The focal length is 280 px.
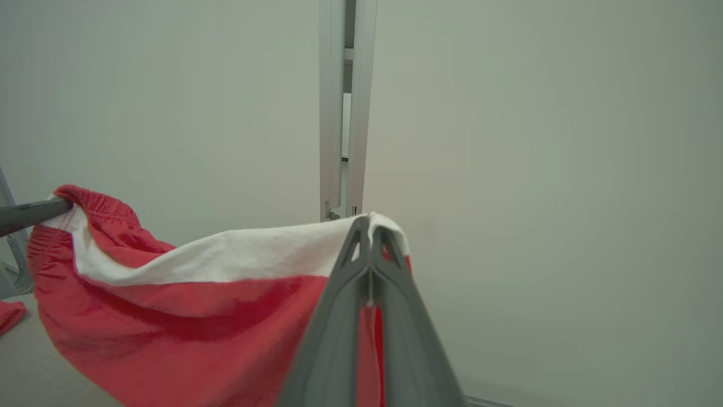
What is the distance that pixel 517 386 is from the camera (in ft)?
1.87

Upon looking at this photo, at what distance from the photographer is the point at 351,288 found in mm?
74

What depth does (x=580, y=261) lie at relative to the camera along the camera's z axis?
0.45 metres

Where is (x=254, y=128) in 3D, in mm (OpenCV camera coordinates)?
(-197, -137, 511)

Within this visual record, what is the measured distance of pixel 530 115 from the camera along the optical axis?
1.314 feet

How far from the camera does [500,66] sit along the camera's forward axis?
1.276 ft

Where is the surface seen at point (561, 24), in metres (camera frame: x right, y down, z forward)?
(0.266, -0.237, 0.356)

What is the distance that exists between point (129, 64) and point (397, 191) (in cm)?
57.5

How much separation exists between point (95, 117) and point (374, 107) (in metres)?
0.63

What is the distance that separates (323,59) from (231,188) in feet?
1.04

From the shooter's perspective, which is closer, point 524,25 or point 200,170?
point 524,25

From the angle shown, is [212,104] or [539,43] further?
[212,104]

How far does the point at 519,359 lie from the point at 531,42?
22.29 inches

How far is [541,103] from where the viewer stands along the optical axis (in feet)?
1.29

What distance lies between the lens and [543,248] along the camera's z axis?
46.0 centimetres

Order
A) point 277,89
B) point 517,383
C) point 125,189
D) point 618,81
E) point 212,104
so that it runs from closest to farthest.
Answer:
point 618,81 < point 277,89 < point 212,104 < point 517,383 < point 125,189

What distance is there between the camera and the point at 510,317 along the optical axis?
0.52 meters

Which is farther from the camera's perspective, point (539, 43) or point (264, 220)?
point (264, 220)

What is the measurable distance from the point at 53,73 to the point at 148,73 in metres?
0.28

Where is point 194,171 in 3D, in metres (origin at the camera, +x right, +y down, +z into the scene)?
(-0.349, -0.065, 0.578)

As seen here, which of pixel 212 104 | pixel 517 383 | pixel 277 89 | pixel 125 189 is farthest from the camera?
pixel 125 189

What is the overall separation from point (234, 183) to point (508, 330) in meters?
0.61

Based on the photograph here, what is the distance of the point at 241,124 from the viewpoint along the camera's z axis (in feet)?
1.69
